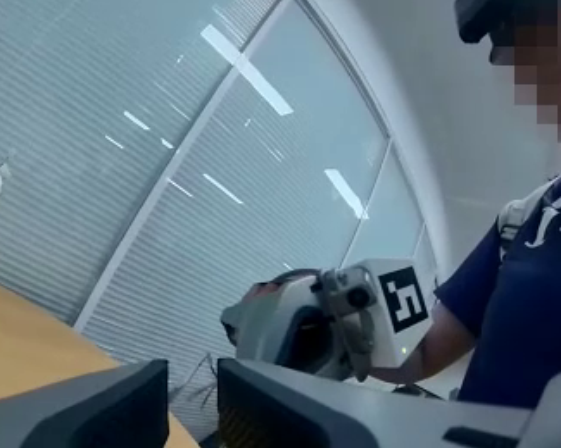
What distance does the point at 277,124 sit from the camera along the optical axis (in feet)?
3.483

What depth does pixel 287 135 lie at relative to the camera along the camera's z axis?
3.642 ft

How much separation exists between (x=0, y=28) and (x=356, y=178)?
1680 mm

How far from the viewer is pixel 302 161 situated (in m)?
1.195

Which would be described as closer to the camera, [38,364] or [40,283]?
[38,364]

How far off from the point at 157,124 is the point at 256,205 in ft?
1.577

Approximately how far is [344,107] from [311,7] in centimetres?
53.7

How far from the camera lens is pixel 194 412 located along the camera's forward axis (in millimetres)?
957

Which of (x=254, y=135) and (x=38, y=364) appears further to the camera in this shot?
(x=254, y=135)

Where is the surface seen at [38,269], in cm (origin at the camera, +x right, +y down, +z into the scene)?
(-65.2, 12.6, 50.7)

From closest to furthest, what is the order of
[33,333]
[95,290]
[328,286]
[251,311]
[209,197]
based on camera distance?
1. [251,311]
2. [328,286]
3. [33,333]
4. [95,290]
5. [209,197]

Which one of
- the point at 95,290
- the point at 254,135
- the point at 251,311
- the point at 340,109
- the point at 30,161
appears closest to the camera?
the point at 251,311

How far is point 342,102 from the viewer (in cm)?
138.5

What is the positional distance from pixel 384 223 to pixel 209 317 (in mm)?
1421

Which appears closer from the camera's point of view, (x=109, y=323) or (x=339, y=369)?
(x=339, y=369)

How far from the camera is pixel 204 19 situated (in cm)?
77.9

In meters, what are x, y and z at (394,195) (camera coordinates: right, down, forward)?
(0.844, -0.209, 1.972)

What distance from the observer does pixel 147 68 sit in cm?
66.7

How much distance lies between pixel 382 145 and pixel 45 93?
5.967 ft

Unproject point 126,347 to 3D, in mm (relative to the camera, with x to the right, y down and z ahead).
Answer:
(-492, 423, 711)

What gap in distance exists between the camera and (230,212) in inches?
37.24

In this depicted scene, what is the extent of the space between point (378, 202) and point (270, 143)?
1033 mm

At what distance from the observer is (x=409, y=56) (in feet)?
6.887
